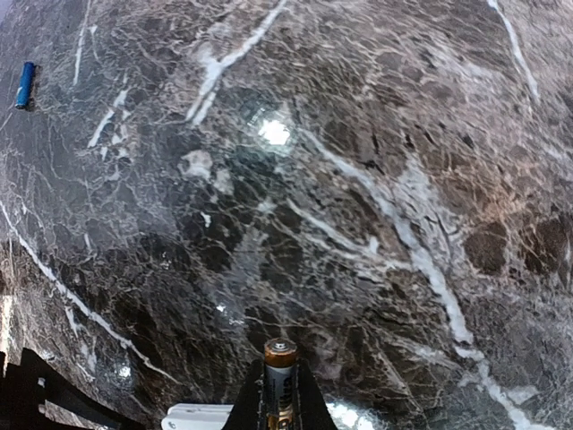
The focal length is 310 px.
Prompt: If the wrist camera were rolled a half turn about its viewing axis before the shot, which side of the pale tan battery near (279, 349) would the slim bluish battery near (24, 89) appear on, left or right? Return JSON.
Response: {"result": "right"}

Prompt: To shift a digital zoom from framing the slim bluish battery near (24, 89) to framing the pale tan battery near (279, 349), which horizontal direction must the view pan in the image, right or left? Return JSON.
Response: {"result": "right"}

Prompt: If both were the same real size, which would look smaller in the photo: the slim bluish battery near (24, 89) or the pale tan battery near (279, 349)? Return JSON.
Response: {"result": "the slim bluish battery"}

